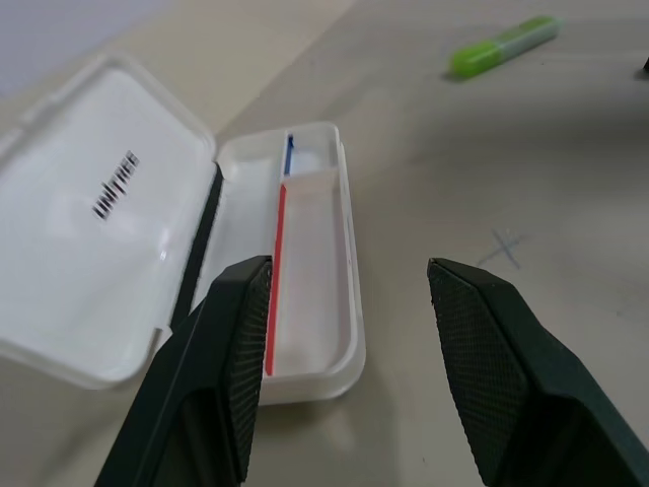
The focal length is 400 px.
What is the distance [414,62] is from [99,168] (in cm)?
28.3

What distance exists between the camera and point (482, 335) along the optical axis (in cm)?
7.2

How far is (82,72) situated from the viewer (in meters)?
0.209

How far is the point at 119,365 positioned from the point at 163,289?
42mm

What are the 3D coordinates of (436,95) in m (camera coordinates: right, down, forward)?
(0.087, -0.114, 0.303)

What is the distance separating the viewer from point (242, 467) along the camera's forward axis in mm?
69

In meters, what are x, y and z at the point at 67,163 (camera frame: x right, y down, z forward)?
(-0.118, -0.037, 0.182)

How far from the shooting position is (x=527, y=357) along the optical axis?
6.2 centimetres

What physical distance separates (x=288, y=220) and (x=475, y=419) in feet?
0.560

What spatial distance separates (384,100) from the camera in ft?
1.031

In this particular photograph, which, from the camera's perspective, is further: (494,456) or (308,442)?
(308,442)

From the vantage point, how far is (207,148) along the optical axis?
0.277 meters

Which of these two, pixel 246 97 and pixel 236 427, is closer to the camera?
pixel 236 427

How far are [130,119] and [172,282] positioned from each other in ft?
0.334

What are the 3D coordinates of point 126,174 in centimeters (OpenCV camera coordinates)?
(-10.3, -3.7, 20.8)

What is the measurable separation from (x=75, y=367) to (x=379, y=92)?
0.935 ft

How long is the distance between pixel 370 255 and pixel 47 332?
0.139m

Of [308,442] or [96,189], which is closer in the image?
[308,442]

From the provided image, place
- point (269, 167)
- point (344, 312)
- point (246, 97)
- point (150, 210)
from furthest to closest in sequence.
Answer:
1. point (246, 97)
2. point (269, 167)
3. point (150, 210)
4. point (344, 312)

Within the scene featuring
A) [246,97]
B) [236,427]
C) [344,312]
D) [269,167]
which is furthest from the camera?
[246,97]

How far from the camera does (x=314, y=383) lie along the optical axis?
0.150 m

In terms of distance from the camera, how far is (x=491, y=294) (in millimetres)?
75

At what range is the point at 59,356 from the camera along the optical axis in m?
0.143
